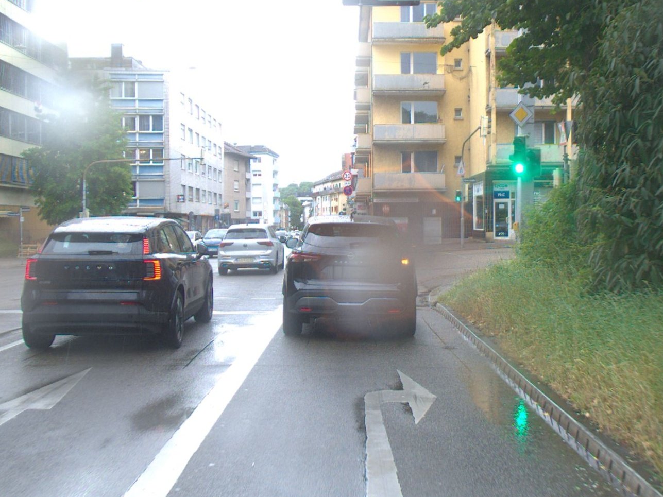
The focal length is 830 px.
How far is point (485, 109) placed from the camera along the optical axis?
45995mm

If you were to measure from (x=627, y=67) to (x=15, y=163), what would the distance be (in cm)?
5560

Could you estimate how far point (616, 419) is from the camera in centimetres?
579

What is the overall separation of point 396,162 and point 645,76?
4373cm

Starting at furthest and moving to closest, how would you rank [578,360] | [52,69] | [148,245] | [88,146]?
[52,69] > [88,146] > [148,245] > [578,360]

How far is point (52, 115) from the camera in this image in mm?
59670

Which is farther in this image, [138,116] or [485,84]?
[138,116]

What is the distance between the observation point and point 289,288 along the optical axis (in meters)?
10.5

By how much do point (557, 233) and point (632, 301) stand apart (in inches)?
178

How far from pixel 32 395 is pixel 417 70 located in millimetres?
50832

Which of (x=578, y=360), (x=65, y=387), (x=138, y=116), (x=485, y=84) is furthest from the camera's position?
(x=138, y=116)

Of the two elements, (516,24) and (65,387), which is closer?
(65,387)

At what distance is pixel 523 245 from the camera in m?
13.6

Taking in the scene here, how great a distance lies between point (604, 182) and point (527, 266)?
3.43 m

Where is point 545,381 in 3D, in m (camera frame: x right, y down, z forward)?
(1.98, 1.18, 7.67)

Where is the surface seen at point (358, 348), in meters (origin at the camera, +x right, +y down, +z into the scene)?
(0.34, 1.19, 10.38)

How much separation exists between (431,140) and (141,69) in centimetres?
3392

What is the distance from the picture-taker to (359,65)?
58635mm

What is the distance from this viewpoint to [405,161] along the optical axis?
52457 millimetres

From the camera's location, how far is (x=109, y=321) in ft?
30.8

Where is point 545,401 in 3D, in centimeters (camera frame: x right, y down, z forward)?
(182, 124, 704)

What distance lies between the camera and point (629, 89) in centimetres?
879

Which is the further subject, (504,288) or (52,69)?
(52,69)
